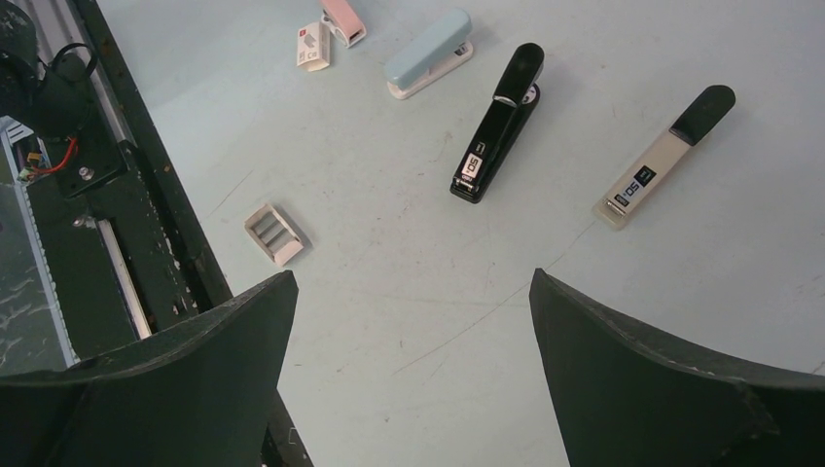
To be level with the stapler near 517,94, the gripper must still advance 25.3 cm.
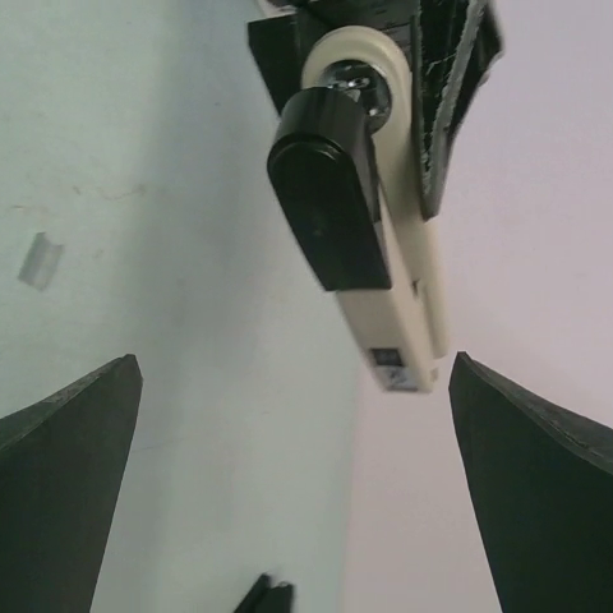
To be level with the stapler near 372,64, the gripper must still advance 9.4 cm.
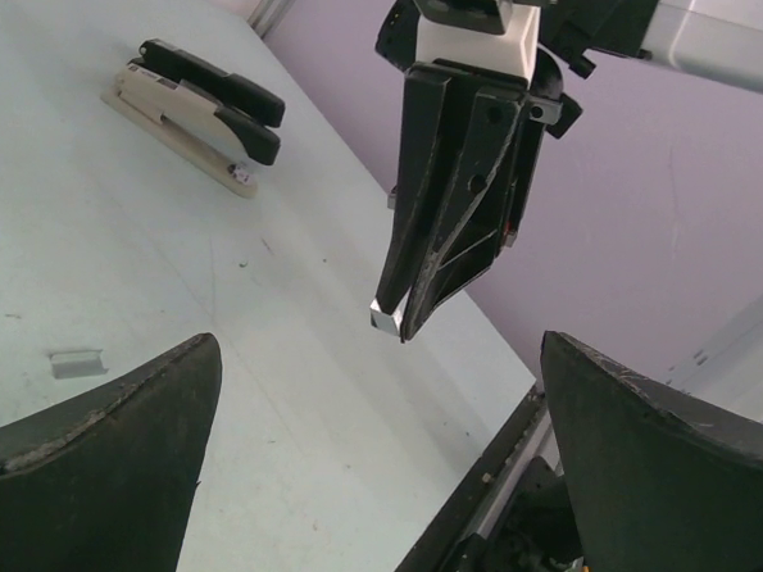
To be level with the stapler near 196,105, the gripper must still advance 34.4 cm.
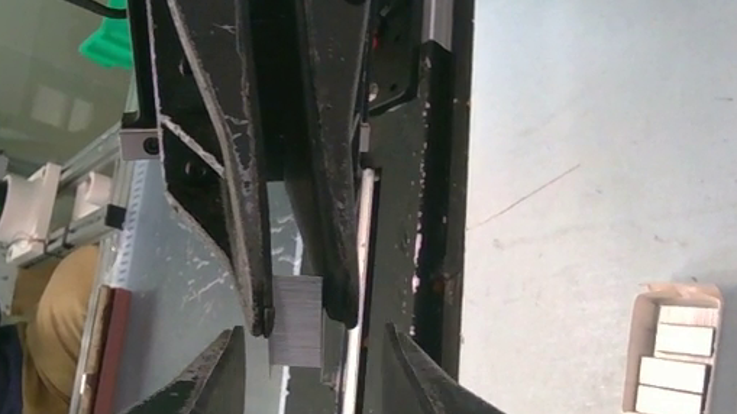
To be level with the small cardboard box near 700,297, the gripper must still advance 7.5 cm.
